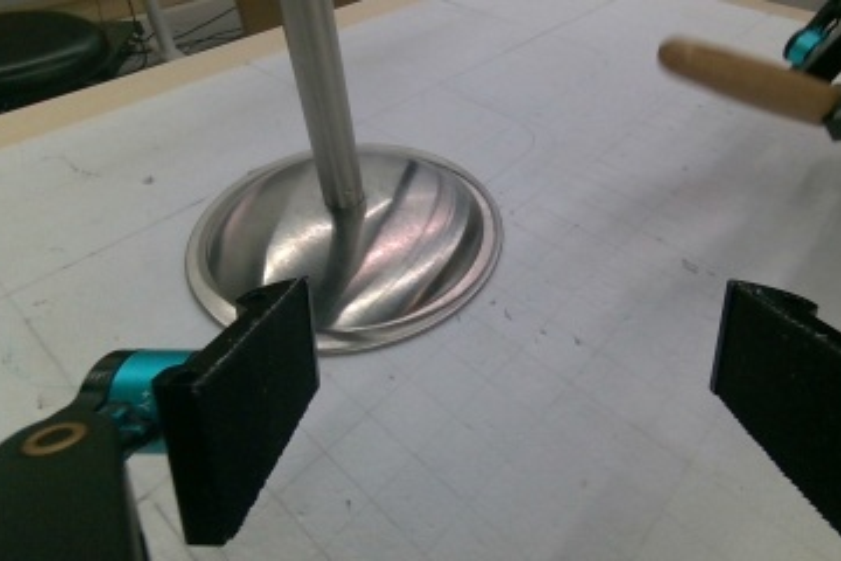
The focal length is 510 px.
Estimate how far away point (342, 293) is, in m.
0.21
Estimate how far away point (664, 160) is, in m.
0.30
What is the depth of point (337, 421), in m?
0.18
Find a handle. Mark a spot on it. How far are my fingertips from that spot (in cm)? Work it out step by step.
Where the fingertips would meet: at (508, 314), depth ≈ 11.4 cm
Handle: at (748, 80), depth ≈ 21.7 cm
Ahead = object depth - fingertip depth = 21.7 - 11.4 = 10.3 cm
Right of the fingertips ≈ 11.3 cm
Down from the fingertips ≈ -9.4 cm
Distance = √(ahead² + right² + down²) = √(10.3² + 11.3² + (-9.4)²) = 17.9 cm
